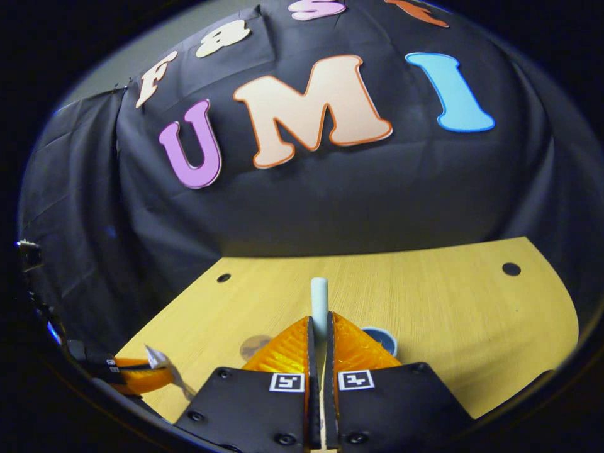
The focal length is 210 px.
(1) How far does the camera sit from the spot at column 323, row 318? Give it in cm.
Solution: 13.2
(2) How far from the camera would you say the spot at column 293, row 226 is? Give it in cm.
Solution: 60.4
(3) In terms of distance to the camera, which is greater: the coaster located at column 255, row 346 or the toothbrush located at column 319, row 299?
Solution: coaster
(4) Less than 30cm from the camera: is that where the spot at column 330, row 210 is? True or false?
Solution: False.
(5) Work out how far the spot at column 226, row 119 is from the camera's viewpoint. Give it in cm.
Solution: 46.1
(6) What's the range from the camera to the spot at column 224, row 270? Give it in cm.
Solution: 72.1
